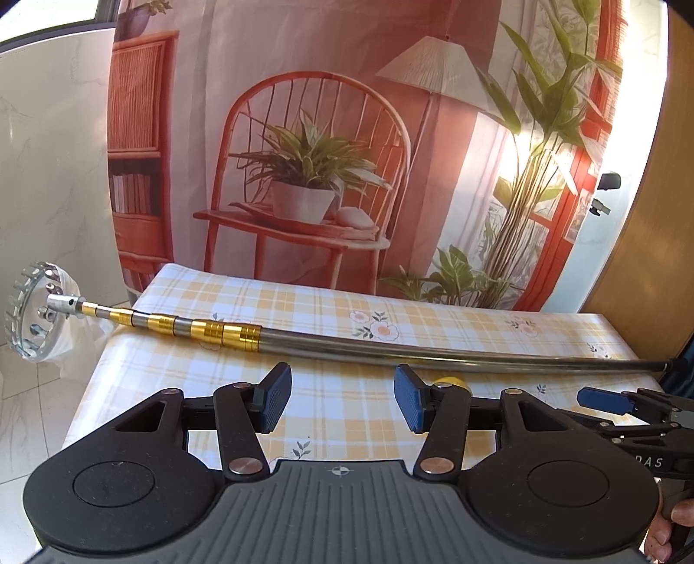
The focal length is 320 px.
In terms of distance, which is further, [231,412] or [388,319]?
[388,319]

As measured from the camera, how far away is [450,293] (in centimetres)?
81.1

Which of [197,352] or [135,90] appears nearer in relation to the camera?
[197,352]

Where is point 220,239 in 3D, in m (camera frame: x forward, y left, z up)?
(0.744, 0.291, 0.132)

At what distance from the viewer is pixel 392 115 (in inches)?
22.67

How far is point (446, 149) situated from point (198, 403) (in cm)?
67.6

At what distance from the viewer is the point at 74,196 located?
28.52 inches

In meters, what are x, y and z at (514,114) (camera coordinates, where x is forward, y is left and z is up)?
(0.547, -0.373, 0.386)

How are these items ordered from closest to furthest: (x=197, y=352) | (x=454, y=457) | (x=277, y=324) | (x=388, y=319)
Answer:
(x=454, y=457)
(x=197, y=352)
(x=277, y=324)
(x=388, y=319)

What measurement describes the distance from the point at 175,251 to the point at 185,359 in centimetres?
53.1

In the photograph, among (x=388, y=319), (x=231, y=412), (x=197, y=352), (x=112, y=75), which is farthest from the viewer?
(x=112, y=75)

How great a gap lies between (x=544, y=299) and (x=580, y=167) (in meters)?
0.382

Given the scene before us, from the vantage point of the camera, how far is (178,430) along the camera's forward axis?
73 mm

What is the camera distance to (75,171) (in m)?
0.684

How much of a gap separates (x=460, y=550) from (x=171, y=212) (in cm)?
81.4

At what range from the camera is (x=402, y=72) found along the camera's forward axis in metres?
0.520

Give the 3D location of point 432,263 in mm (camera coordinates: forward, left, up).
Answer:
(775, -226, 75)

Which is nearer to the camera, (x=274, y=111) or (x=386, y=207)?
(x=274, y=111)

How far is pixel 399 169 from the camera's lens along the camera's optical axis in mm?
644

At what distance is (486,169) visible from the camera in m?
0.628

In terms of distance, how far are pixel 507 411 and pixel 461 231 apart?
704 mm

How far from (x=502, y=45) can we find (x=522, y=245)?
0.485 metres

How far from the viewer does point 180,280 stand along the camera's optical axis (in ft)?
1.428
